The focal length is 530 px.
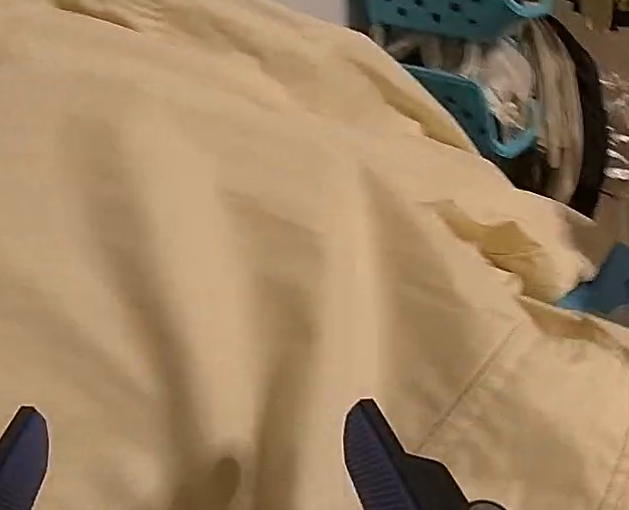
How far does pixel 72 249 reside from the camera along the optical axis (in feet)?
0.530

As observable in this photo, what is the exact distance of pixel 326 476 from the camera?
0.138 m

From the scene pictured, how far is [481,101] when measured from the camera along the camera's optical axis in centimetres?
61.9

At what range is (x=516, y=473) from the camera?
14.6 cm

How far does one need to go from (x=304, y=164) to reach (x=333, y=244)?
37 millimetres

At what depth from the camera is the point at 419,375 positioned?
0.162 meters

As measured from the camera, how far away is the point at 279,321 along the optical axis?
0.541 ft

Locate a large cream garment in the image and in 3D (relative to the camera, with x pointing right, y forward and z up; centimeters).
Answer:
[149,219], at (-5.5, 17.2, 1.2)

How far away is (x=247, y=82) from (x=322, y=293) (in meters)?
0.106

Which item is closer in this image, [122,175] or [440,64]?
[122,175]

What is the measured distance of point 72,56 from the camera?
19.3 centimetres

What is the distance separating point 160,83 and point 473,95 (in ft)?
1.680

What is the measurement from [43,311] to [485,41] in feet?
2.384

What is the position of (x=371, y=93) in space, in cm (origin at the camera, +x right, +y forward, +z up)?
(3.2, 26.7, 8.3)

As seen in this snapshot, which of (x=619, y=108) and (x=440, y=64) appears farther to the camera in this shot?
(x=619, y=108)

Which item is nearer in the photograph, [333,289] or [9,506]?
[9,506]

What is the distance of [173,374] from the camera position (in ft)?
0.498

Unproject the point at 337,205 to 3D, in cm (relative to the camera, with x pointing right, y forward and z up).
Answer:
(0.9, 18.9, 1.8)
